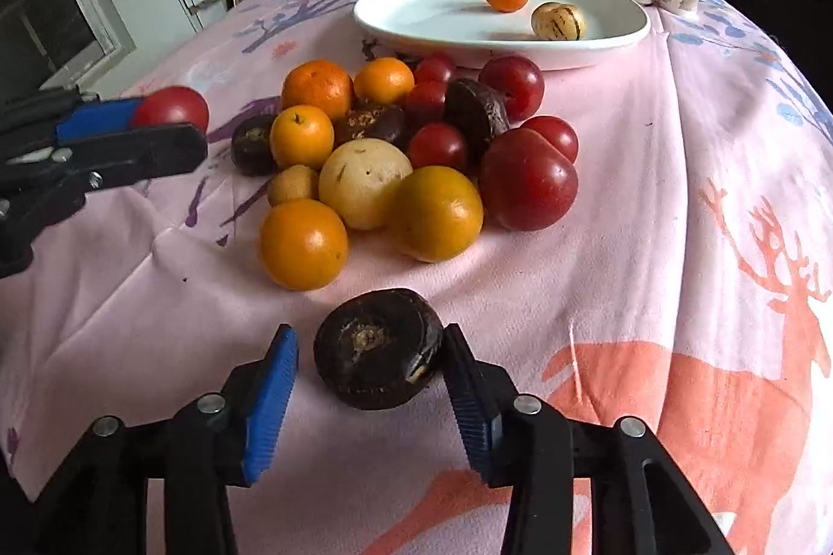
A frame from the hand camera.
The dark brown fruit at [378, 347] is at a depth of 10.9 centimeters.
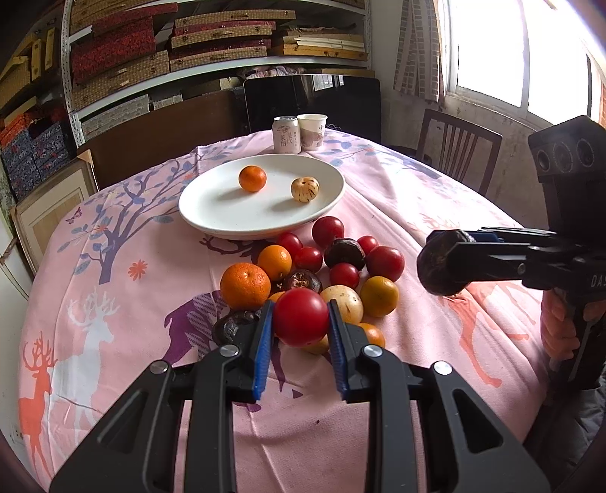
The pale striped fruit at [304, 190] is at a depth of 31.9 centimeters.
